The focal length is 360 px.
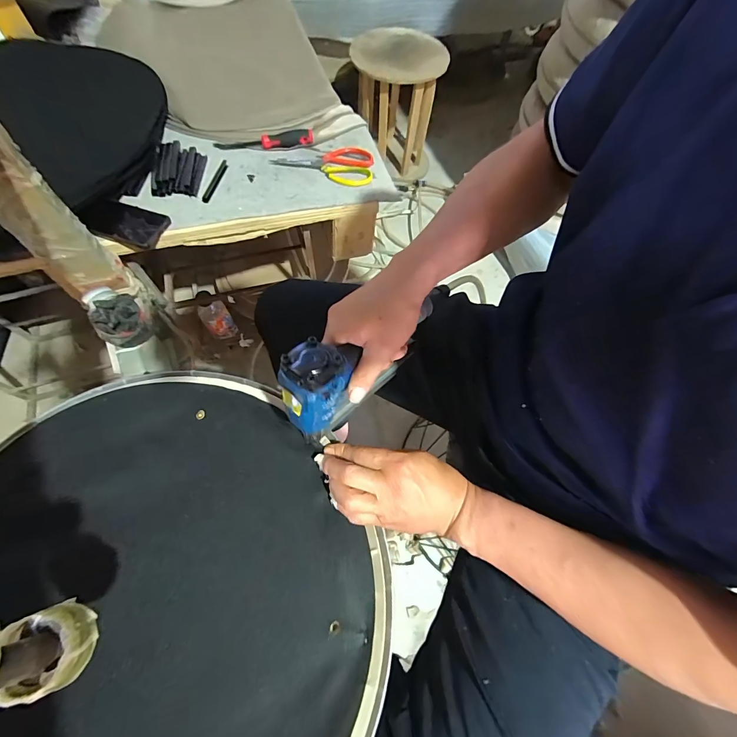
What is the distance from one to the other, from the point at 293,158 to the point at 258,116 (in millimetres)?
137

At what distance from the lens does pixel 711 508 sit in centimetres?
22.8

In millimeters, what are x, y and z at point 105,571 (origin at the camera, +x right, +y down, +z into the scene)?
(-257, 198, 349)

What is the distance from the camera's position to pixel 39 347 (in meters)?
1.079

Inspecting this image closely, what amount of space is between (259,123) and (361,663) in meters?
0.912

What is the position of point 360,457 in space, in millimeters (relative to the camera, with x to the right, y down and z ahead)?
(-8, 93, 376)

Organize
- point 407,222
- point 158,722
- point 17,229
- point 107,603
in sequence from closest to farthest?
point 158,722, point 107,603, point 17,229, point 407,222

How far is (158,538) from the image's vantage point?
1.200 ft

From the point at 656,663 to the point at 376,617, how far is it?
22.2 cm

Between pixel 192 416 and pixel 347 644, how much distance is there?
11.37 inches

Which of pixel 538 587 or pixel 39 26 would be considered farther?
pixel 39 26

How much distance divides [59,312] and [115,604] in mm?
1049

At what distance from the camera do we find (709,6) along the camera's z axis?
0.629 ft

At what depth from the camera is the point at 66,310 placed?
3.444ft

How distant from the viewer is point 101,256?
0.533m

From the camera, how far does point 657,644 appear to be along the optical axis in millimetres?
264

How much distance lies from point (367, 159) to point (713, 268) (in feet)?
2.216

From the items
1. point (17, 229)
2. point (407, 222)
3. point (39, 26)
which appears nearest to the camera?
point (17, 229)

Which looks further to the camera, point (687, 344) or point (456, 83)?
point (456, 83)

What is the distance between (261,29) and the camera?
40.37 inches

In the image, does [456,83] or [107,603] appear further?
[456,83]

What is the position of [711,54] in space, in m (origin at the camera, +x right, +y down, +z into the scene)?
(0.185, -0.170, 0.193)

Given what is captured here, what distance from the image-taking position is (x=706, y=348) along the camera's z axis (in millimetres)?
194
